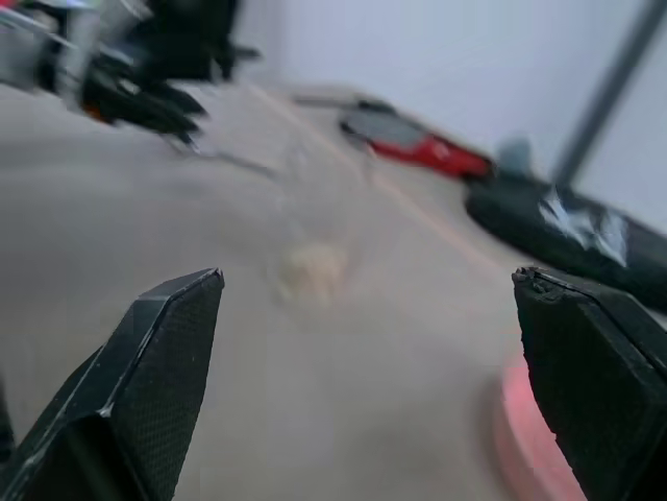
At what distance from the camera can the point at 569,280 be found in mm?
81

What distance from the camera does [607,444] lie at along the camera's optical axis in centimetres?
6.4

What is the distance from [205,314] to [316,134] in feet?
2.21

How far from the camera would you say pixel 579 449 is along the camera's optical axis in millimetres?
71

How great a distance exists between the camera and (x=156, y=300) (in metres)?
0.07

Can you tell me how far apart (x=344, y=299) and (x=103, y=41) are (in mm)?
305

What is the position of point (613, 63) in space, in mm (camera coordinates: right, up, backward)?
(554, 363, -794)

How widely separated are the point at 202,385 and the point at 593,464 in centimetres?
7.2

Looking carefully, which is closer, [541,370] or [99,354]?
[99,354]

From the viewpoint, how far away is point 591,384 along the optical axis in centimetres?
6.8

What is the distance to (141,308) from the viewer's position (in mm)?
73

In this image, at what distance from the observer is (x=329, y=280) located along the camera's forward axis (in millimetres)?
374

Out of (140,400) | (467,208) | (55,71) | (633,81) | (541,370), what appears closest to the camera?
(140,400)

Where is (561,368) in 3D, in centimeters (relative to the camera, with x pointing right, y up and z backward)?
(4.4, -2.3, -7.7)

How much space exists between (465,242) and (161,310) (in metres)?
0.47

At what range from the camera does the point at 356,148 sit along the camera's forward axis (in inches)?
27.44

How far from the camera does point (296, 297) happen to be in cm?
34.5

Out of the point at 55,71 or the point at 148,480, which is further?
the point at 55,71

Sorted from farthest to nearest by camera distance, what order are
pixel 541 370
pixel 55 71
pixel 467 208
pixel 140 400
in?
pixel 467 208 → pixel 55 71 → pixel 541 370 → pixel 140 400

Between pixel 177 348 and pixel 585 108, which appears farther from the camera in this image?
pixel 585 108

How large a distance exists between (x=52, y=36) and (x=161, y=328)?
0.39m

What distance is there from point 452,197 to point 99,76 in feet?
1.52

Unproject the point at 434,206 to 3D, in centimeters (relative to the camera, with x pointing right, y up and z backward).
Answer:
(14.4, 6.0, -56.9)
